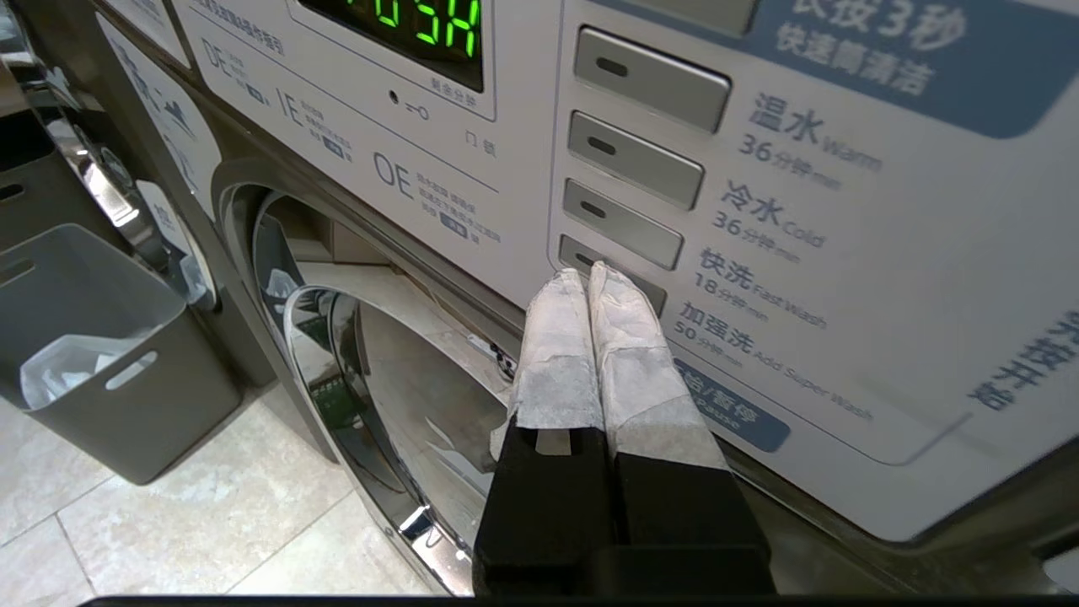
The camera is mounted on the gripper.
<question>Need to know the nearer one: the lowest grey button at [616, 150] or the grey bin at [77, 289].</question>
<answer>The nearer one is the lowest grey button.</answer>
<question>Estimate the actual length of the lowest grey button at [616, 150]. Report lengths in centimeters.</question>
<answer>Probably 2.9 cm.</answer>
